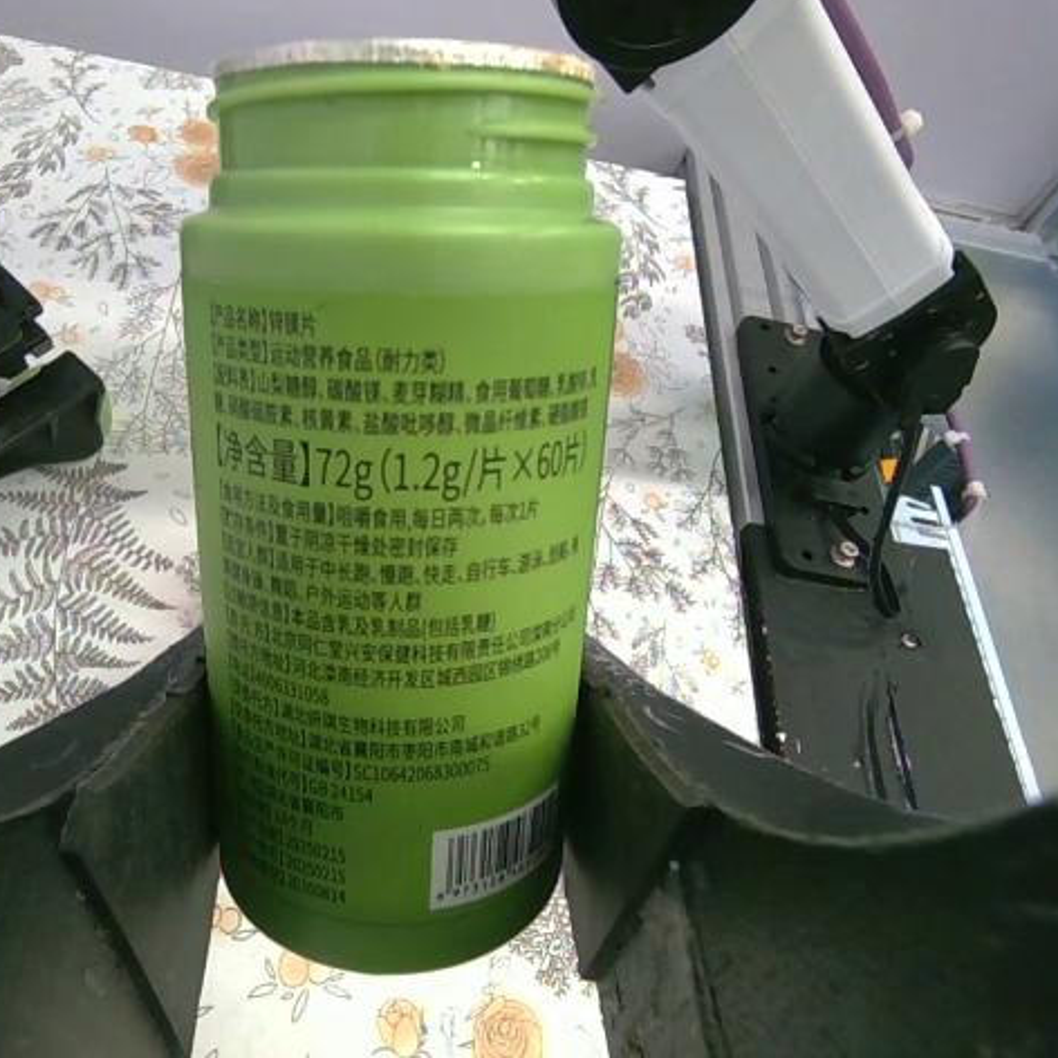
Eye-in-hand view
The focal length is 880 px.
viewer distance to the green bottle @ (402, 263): 7.8 cm
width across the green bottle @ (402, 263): 4.4 cm
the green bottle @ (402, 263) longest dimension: 10.1 cm
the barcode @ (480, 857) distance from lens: 10.3 cm
